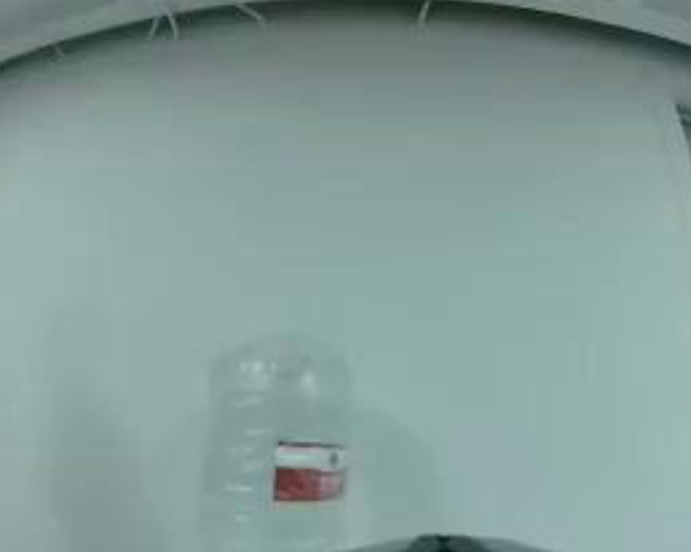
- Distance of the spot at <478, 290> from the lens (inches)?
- 38.7 inches
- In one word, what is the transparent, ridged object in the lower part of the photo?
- Bottle
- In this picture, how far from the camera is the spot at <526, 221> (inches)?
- 41.1 inches
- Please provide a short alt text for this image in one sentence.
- A clear plastic bottle with a red and white label is seen against a plain, pale surface.
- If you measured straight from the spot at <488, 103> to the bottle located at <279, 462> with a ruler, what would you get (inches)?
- 48.1 inches
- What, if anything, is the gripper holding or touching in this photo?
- The gripper does not appear to be holding or touching anything.
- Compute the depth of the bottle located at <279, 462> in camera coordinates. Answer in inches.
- 24.5 inches
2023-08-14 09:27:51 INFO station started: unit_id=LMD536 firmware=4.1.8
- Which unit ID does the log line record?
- The unit ID is LMD536.
